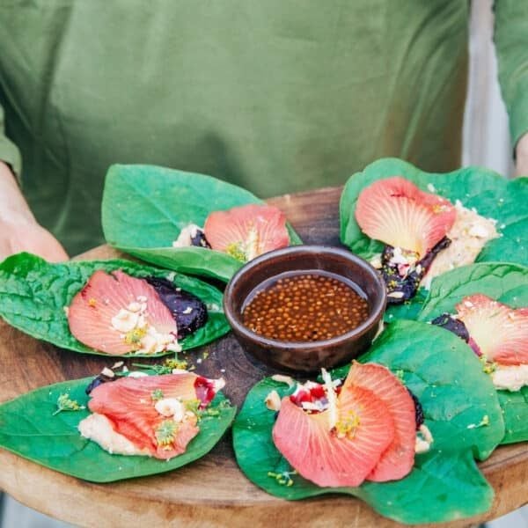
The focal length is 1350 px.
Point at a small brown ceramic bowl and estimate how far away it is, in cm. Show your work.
Location: (306, 349)
Edges: (225, 312), (385, 300)
Apparent size = √((385 - 225)² + (312 - 300)²) = 160 px
True size ≈ 9.1 cm
Distance = focal length × true size / apparent size = 1350 × 9.1 / 160 = 76.8 cm
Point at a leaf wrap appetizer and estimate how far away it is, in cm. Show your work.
Location: (444, 419)
Edges: (236, 453), (500, 416)
Apparent size = √((500 - 236)² + (453 - 416)²) = 267 px
True size ≈ 13.7 cm
Distance = focal length × true size / apparent size = 1350 × 13.7 / 267 = 69.3 cm
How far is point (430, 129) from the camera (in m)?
1.06
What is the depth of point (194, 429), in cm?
70.2
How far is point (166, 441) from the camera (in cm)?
69.2
